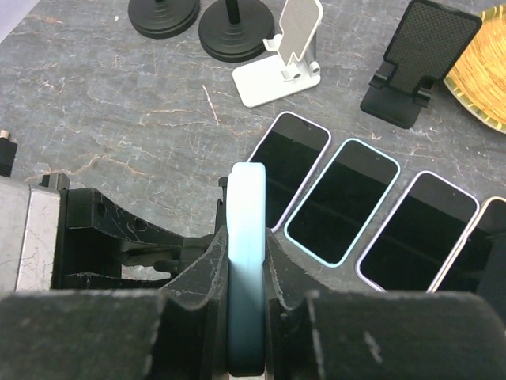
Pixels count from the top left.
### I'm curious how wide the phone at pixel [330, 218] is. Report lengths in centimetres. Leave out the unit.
7.3

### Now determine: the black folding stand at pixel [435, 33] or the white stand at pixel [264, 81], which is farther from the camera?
white stand

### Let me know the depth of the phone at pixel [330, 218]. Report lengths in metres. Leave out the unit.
0.352

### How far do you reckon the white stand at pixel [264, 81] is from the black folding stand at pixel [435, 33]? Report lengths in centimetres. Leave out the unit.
20.1

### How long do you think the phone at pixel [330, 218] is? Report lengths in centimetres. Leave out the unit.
15.0

